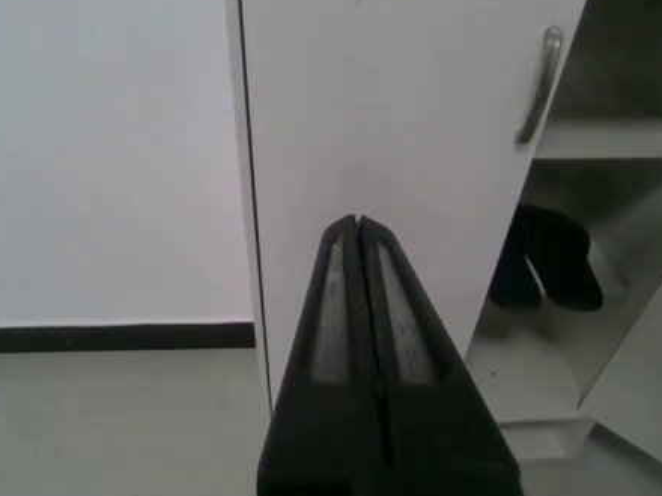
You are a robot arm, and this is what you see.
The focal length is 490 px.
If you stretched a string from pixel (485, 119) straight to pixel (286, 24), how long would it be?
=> 177 mm
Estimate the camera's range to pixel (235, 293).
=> 913 mm
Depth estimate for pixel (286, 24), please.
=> 347 mm
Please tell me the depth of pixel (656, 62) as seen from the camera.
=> 633 mm
